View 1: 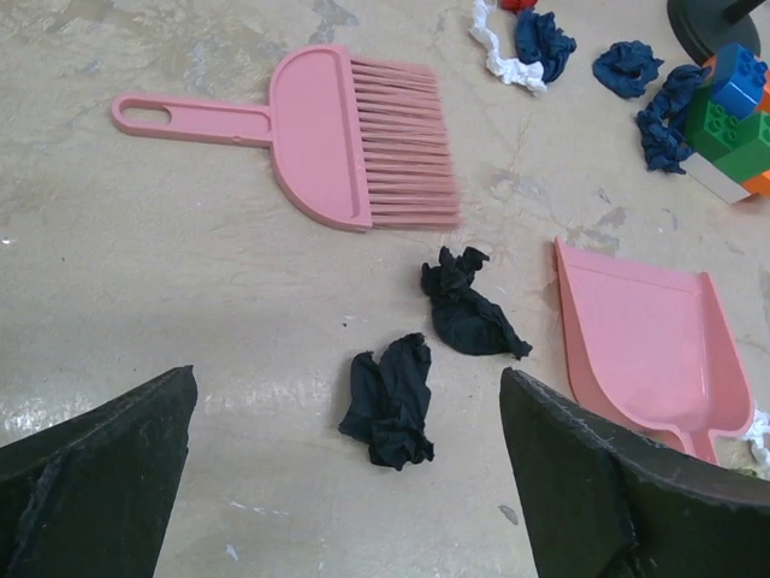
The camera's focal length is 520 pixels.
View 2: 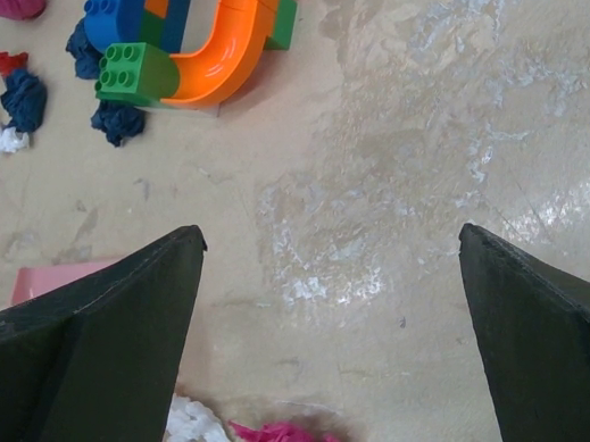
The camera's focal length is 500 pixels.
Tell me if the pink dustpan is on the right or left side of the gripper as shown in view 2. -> left
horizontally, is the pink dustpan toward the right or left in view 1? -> right
